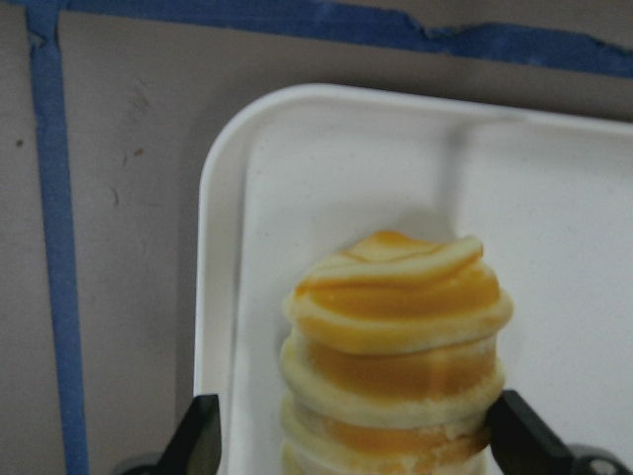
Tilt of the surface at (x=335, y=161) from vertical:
89 degrees
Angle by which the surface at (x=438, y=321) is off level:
37 degrees
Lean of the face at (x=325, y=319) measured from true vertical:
47 degrees
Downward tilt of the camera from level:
70 degrees
